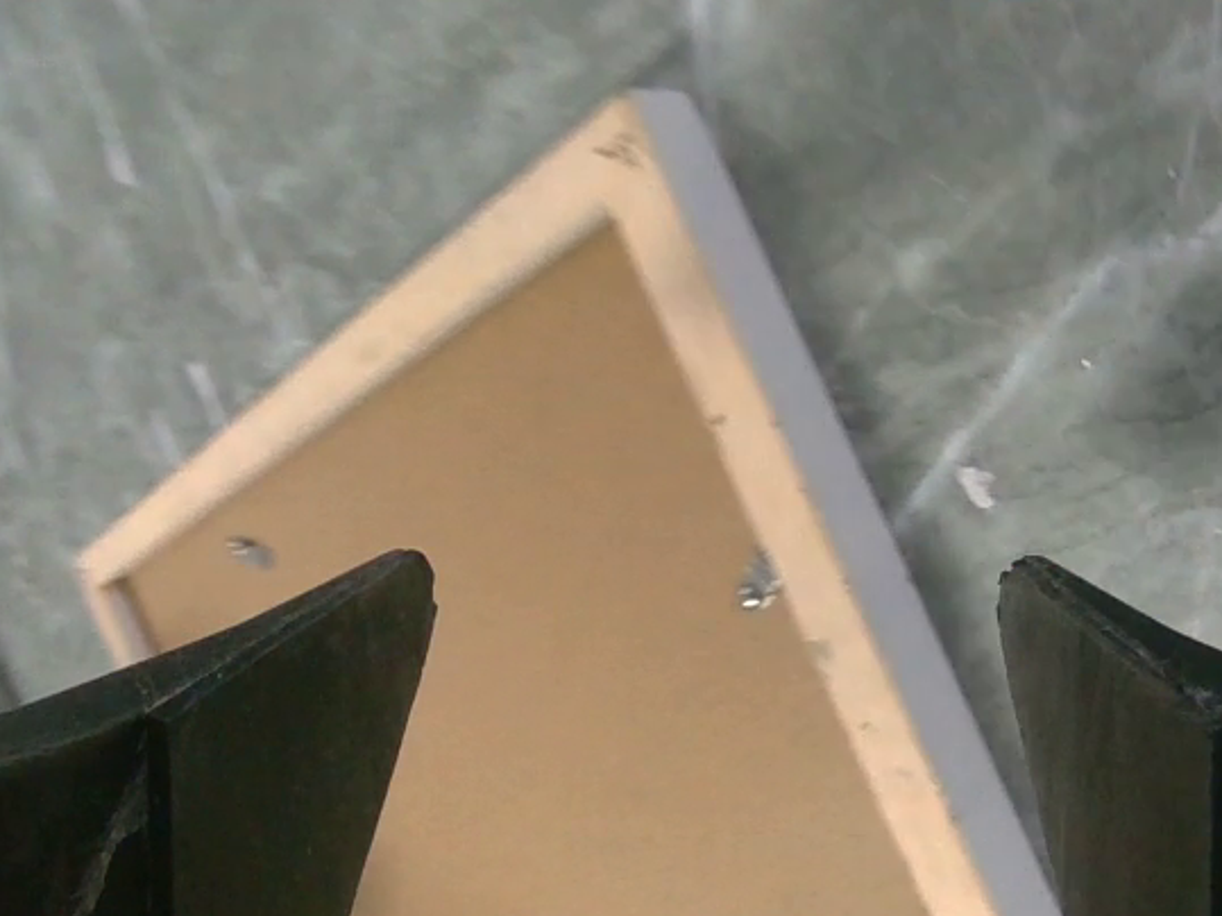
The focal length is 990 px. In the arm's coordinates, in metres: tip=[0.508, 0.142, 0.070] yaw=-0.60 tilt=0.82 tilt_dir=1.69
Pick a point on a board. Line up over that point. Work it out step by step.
Board: at (697, 817)
Spot straight below the gripper: (894, 478)
Offset right in the image ≈ -0.051 m
Offset up in the image ≈ -0.100 m
Image right, in the arm's axes = (cos(yaw), sin(yaw)) = (cos(-0.60), sin(-0.60)) = (0.825, -0.565)
Image up, in the arm's axes = (-sin(yaw), cos(yaw)) = (0.565, 0.825)
Move = offset right × image right + offset up × image up = -0.051 × (0.825, -0.565) + (-0.100) × (0.565, 0.825) = (-0.099, -0.054) m
Target = tip + move = (0.508, 0.142) + (-0.099, -0.054) = (0.409, 0.088) m
Length of the move = √((-0.099)² + (-0.054)²) = 0.113 m
Lined up to begin with (within 0.02 m)? 0.113 ≥ 0.02, so no
